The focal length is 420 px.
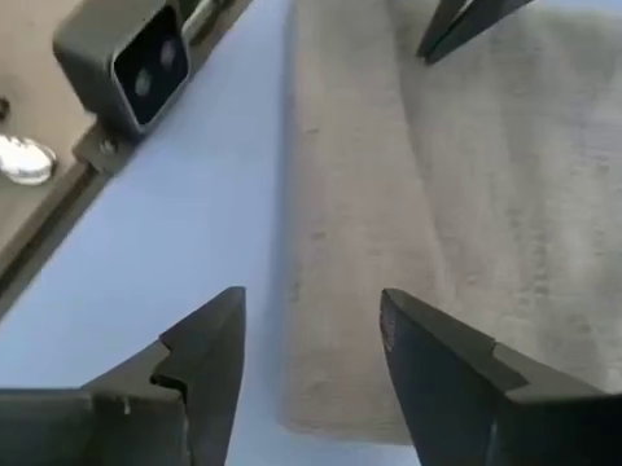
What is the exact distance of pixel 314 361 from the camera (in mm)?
162

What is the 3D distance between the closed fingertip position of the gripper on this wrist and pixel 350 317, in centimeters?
6.3

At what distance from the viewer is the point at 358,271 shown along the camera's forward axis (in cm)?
17.7

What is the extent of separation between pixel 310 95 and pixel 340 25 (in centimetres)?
5.0

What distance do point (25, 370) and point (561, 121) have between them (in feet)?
0.896

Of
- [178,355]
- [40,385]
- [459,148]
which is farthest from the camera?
[459,148]

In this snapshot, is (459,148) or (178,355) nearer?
(178,355)

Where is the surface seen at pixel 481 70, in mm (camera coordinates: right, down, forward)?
(89, -85, 229)

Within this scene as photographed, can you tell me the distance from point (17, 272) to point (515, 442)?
0.188 m

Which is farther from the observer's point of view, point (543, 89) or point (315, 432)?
point (543, 89)

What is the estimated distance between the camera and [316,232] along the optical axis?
0.594 feet

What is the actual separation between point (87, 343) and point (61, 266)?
0.037m

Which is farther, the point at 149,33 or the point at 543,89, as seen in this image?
the point at 543,89

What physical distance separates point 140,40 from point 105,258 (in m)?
0.092

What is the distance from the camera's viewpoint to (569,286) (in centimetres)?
19.4

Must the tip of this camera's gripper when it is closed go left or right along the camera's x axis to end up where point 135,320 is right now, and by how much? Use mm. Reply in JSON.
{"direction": "left", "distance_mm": 73}

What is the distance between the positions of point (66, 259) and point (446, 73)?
0.208 m

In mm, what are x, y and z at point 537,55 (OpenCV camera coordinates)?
(120, -95, 235)

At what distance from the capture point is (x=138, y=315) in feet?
0.552

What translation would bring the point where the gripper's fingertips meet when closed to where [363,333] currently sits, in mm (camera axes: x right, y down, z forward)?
(20, 21, 58)

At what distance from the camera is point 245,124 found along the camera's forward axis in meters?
0.214

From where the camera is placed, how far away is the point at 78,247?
175 millimetres

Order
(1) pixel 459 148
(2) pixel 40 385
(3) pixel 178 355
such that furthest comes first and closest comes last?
(1) pixel 459 148 > (2) pixel 40 385 > (3) pixel 178 355

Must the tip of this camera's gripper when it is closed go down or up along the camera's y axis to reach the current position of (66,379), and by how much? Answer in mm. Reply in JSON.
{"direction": "down", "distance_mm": 39}

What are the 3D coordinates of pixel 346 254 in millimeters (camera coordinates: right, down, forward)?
(14, 9, 179)

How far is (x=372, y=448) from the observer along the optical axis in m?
0.164

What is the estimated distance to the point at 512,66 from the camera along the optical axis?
0.231 metres
